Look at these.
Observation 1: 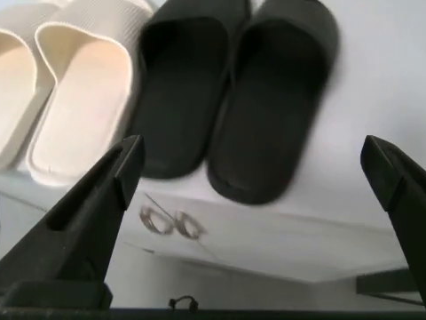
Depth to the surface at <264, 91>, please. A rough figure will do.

The depth is 31 centimeters.

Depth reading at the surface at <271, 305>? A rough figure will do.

Looks like 86 centimeters.

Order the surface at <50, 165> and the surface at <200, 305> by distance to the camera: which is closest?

The surface at <50, 165> is nearer the lens.

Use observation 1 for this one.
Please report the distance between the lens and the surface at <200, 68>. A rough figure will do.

I'd estimate 33 centimeters.

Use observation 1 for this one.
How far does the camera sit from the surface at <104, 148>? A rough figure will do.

That's 31 centimeters.

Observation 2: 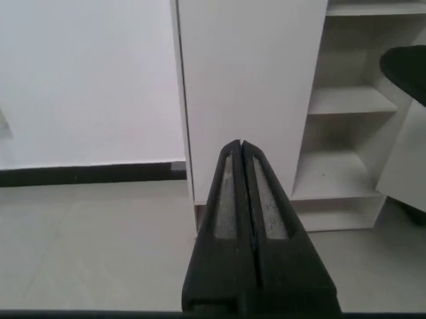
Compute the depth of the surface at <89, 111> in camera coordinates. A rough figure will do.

Maybe 79 centimeters.

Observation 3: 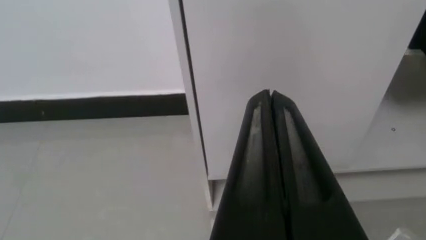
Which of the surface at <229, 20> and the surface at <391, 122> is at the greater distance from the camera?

The surface at <391, 122>, by depth.

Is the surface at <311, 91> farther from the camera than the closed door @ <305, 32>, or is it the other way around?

The surface at <311, 91> sits farther back.

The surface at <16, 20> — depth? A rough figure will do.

The depth is 58 centimeters.

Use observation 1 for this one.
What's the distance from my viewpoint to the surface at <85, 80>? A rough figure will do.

35 centimeters from the camera.

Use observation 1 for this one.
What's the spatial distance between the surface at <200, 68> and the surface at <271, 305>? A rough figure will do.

That's roughly 78 centimeters.

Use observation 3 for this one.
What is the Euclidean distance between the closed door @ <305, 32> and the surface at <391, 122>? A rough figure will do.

Approximately 34 centimeters.

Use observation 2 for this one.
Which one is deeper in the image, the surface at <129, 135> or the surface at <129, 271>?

The surface at <129, 135> is further away.

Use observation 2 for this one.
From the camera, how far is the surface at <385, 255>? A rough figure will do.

Looks like 71 centimeters.

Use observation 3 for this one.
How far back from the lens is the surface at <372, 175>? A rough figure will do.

Around 61 centimeters.

